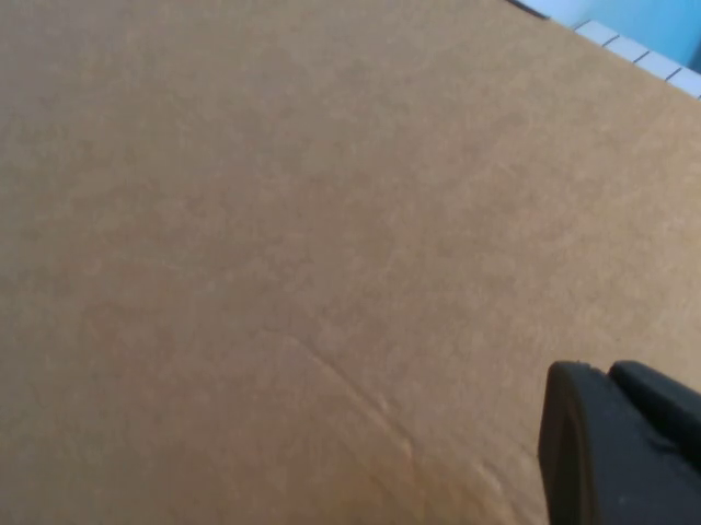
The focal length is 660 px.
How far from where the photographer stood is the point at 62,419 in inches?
6.11

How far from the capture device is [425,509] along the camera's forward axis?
14.5cm

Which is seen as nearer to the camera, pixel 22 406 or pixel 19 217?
pixel 22 406

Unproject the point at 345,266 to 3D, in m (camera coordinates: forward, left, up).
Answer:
(0.184, 0.002, 0.001)

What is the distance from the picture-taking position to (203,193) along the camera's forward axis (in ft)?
0.655

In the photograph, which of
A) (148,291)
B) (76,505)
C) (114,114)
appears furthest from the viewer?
(114,114)

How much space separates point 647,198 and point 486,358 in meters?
0.079

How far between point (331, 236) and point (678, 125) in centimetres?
12.5

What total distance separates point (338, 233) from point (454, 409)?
6.1 centimetres

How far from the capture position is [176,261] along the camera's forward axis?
18.4cm

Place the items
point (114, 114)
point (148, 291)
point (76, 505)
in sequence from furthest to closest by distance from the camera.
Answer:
point (114, 114) > point (148, 291) > point (76, 505)

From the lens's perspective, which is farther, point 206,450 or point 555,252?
point 555,252

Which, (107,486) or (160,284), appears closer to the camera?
(107,486)

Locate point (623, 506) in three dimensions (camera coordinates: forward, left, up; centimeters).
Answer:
(7.5, -3.0, -2.7)

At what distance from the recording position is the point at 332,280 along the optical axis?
181 mm

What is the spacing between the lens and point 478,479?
149 millimetres

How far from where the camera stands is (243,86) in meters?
0.231

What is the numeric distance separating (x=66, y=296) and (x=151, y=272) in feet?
0.073

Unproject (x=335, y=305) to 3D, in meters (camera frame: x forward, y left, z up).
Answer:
(0.176, 0.005, -0.010)

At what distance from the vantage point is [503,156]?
0.212 meters

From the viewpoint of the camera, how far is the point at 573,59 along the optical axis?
0.244 m

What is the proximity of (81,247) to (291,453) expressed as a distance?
0.085 metres

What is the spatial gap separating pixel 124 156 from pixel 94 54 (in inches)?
2.22
